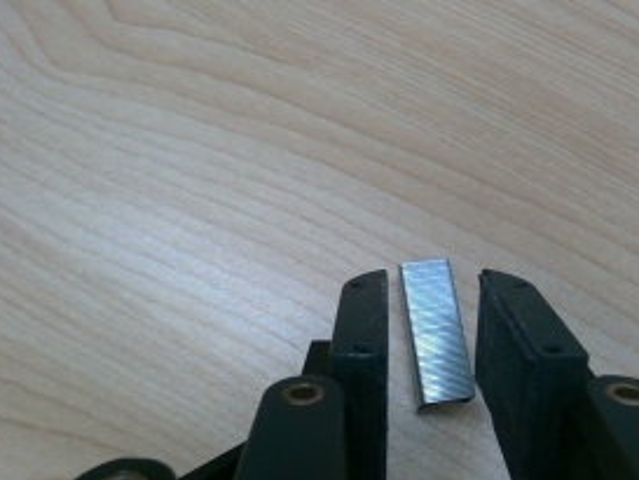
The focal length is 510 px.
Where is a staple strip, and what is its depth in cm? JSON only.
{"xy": [434, 336], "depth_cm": 10.6}
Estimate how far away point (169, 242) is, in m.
0.137
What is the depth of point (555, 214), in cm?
14.5
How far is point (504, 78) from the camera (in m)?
0.163
